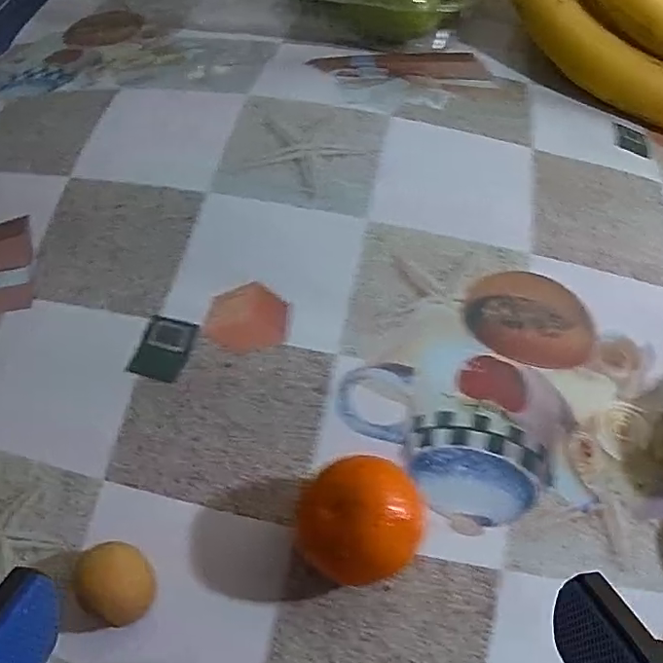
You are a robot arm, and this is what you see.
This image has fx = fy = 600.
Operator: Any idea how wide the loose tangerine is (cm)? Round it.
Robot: 4 centimetres
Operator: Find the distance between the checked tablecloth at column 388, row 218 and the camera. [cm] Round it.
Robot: 23 centimetres
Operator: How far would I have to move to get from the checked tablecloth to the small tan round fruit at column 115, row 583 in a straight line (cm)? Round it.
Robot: 17 centimetres
